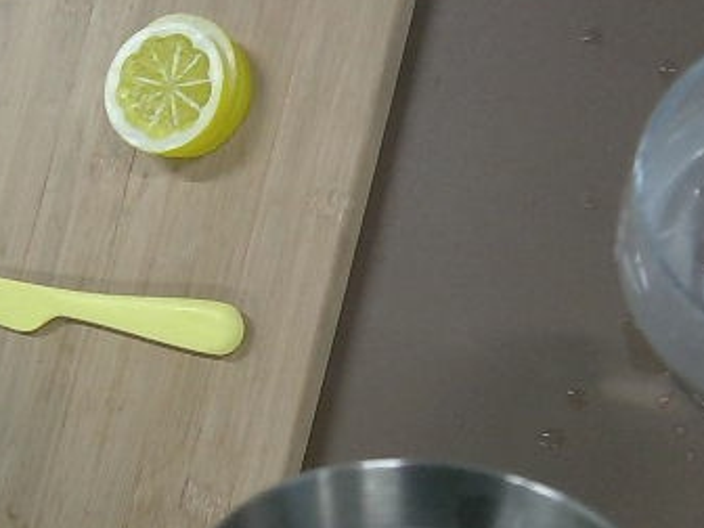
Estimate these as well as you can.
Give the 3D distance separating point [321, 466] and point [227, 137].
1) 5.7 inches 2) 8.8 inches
1)
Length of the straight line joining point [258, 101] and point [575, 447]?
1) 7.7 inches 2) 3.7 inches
1)
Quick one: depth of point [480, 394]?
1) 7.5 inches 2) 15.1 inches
2)
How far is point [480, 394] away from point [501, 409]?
0.4 inches
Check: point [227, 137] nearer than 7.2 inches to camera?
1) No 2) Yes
1)
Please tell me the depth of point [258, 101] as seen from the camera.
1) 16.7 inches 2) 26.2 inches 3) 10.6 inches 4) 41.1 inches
1)
